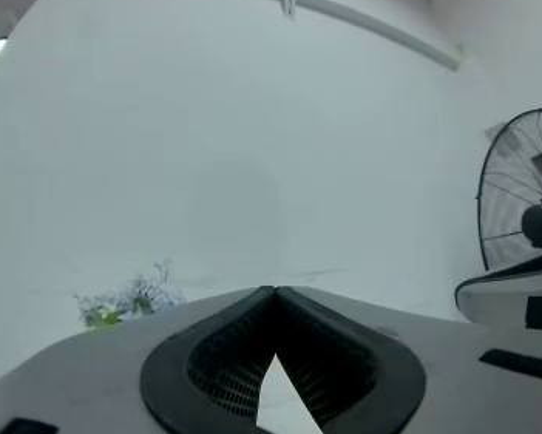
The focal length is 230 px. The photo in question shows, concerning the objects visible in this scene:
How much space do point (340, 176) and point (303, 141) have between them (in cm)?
14.3

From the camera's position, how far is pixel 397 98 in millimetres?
801

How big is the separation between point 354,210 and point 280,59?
1.772ft

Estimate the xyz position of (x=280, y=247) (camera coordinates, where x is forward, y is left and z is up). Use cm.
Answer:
(53.5, -2.1, -7.1)

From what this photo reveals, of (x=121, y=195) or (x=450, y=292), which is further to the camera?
(x=450, y=292)

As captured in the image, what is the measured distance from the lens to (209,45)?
23.15 inches

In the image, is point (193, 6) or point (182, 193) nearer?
point (182, 193)

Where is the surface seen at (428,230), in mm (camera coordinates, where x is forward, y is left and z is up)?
(690, -511, -61)

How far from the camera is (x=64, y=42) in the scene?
1.452ft

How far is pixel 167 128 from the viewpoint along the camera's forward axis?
506 millimetres

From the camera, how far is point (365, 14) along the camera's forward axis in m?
0.811

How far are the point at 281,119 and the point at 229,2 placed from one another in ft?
1.886

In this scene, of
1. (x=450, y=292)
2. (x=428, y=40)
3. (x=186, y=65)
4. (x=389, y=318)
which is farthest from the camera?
(x=428, y=40)

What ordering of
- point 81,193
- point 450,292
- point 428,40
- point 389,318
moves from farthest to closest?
point 428,40, point 450,292, point 81,193, point 389,318

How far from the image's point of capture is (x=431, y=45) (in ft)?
3.153

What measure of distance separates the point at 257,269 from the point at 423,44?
1453 mm

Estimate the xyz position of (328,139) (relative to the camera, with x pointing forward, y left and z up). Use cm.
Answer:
(64.2, -16.8, 22.1)

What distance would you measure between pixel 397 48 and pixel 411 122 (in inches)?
20.21

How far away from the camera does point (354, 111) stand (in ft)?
2.304

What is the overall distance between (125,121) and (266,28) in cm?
60.2

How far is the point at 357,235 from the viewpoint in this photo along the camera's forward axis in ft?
1.981

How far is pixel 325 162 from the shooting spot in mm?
621

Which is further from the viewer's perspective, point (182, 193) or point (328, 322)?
point (182, 193)
